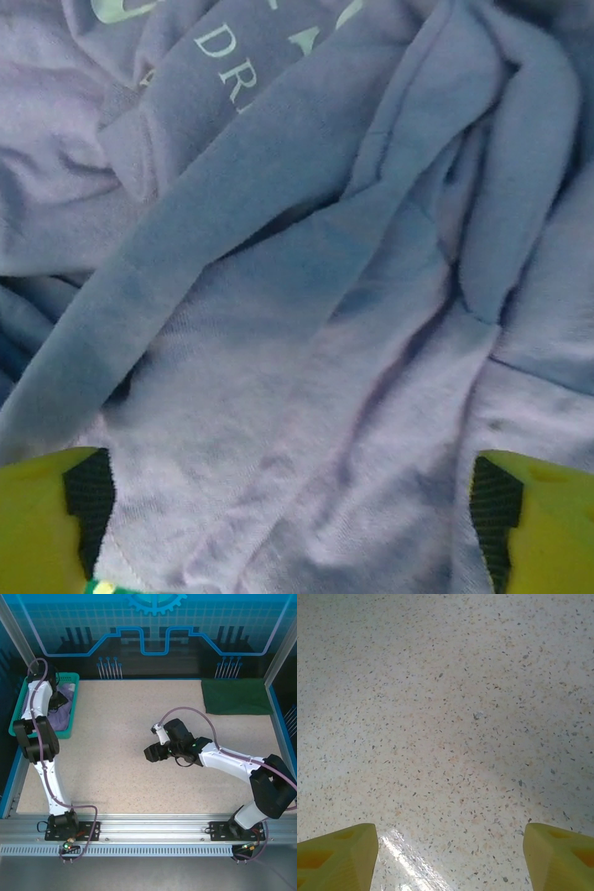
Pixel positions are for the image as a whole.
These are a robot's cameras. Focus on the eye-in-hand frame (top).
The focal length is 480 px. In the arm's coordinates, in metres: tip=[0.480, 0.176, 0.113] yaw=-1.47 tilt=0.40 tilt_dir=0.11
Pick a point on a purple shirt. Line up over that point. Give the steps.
Purple shirt: at (293, 310)
Where the gripper would land: (288, 434)
Offset right in the picture ~ 0.001 m
Offset up in the picture ~ 0.031 m
Picture right, in the arm's axes = (cos(yaw), sin(yaw)) = (cos(-1.47), sin(-1.47)) = (0.101, -0.995)
Picture up, in the arm's axes = (-sin(yaw), cos(yaw)) = (0.995, 0.101)
Move = offset right * picture right + offset up * picture up = 0.001 * (0.101, -0.995) + 0.031 * (0.995, 0.101) = (0.031, 0.002) m
Goal = tip + move = (0.480, 0.176) + (0.031, 0.002) = (0.511, 0.178) m
Length of the move = sqrt(0.031**2 + 0.002**2) = 0.031 m
Already lined up (within 0.02 m)? 0.031 >= 0.02, so no
